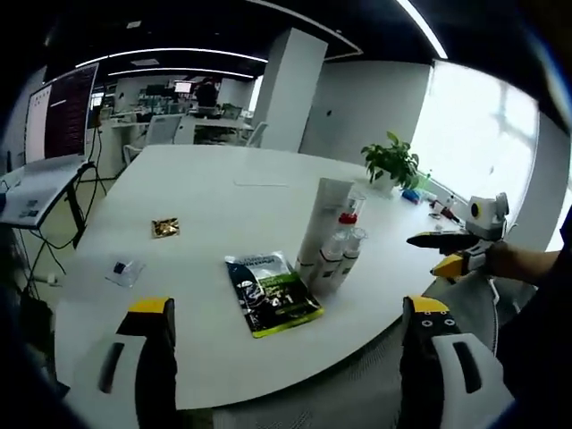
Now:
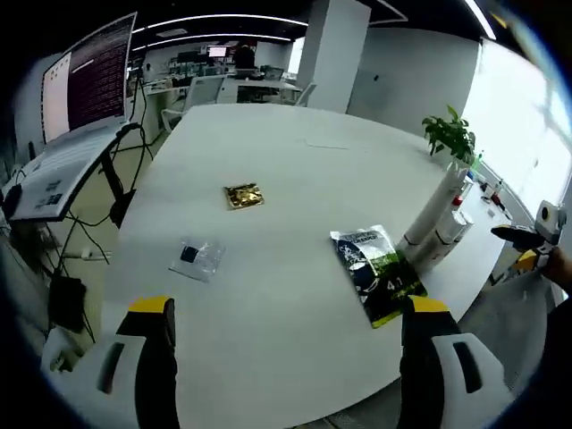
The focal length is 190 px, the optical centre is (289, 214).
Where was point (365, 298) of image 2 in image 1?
[247, 311]
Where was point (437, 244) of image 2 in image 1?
[322, 262]
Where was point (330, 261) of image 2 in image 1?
[223, 280]
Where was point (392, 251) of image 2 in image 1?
[287, 272]
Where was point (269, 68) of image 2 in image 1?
[229, 106]
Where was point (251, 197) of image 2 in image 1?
[171, 229]
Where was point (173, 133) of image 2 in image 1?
[125, 172]
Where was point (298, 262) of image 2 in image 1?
[195, 279]
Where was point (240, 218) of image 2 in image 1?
[160, 245]
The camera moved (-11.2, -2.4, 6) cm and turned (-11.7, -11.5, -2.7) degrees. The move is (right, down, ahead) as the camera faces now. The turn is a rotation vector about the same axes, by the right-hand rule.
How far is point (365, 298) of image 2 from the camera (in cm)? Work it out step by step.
Same point in image 1: (247, 311)
Lens distortion: too large to triangulate
Estimated depth ≈ 21.8 cm
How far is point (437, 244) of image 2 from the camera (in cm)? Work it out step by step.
Same point in image 1: (322, 262)
Lens distortion: too large to triangulate
Estimated depth ≈ 20.9 cm
